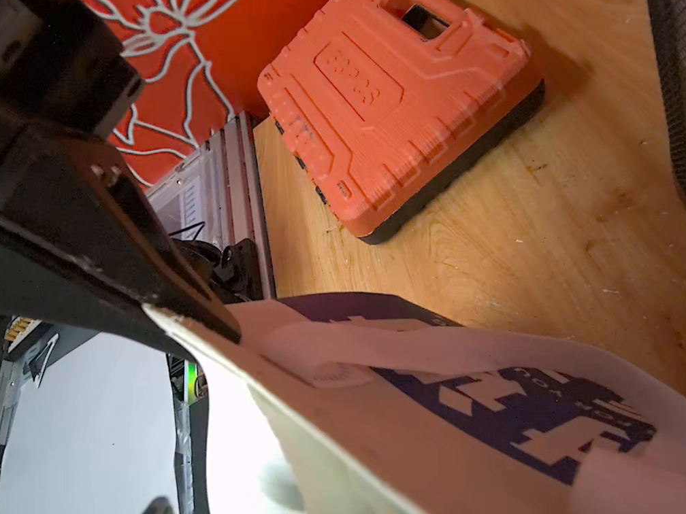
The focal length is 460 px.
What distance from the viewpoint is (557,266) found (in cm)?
33.5

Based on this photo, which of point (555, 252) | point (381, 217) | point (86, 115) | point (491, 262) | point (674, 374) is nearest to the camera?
point (86, 115)

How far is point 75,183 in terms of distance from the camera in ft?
0.34

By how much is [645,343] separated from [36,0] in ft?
1.08

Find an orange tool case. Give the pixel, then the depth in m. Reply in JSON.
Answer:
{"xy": [393, 93], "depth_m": 0.406}

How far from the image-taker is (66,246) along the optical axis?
10.7 centimetres

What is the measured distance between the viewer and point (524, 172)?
0.38 metres

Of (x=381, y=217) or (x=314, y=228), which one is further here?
(x=314, y=228)

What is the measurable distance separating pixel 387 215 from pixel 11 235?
1.003 feet

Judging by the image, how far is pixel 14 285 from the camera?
10.5 cm

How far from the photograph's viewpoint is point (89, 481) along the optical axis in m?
0.50

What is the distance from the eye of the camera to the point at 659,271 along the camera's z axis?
30.2 cm

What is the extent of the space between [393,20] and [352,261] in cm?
21.6

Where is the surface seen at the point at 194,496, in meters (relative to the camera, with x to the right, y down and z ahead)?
(-0.139, 0.208, 0.412)

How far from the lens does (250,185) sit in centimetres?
55.6

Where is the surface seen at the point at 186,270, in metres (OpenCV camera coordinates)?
(-0.053, 0.004, 0.149)

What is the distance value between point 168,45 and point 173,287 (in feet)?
1.70

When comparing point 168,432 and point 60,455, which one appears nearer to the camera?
point 168,432
